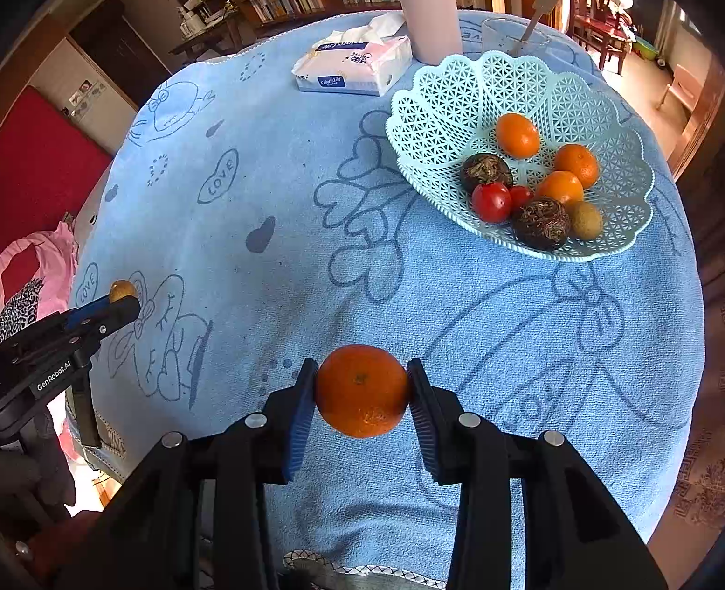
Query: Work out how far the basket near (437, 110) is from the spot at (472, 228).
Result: about 14cm
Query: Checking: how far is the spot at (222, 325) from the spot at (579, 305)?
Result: about 29cm
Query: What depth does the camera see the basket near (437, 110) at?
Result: about 21cm
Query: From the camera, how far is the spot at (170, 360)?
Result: about 24cm
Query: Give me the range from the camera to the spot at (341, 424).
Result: about 10cm
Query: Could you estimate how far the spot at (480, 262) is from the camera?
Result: about 19cm
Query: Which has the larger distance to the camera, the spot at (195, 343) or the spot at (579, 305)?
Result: the spot at (195, 343)
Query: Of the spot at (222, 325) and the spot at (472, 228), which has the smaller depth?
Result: the spot at (472, 228)
